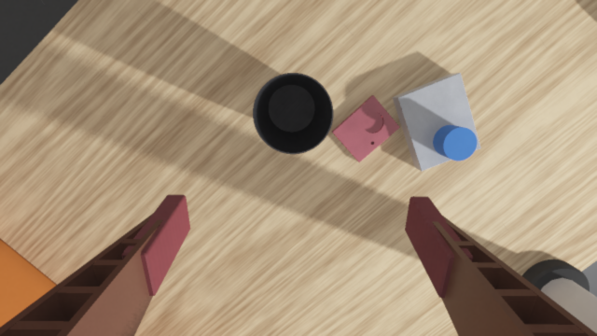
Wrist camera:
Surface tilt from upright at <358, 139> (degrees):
90
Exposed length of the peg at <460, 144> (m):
0.027
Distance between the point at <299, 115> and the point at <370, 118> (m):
0.086
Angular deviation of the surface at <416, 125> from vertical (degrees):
90
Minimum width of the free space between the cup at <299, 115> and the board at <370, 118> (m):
0.027
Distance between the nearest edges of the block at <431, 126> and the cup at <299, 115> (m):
0.090
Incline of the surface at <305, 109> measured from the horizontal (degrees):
0
